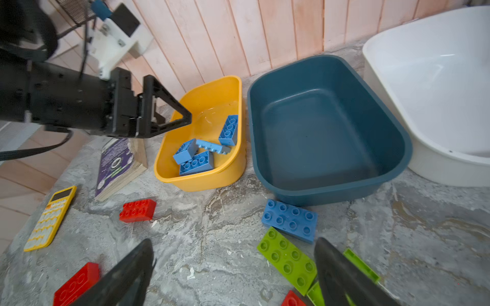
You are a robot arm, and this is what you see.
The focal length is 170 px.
If the gripper moves right in the camera's view, relative to the blue lego at pixel (290, 223) is it heading toward it or away from it? toward it
To close up the packing gap between the gripper and the blue lego at pixel (290, 223), which direction should the blue lego at pixel (290, 223) be pushed, as seen from the camera, right or left? left
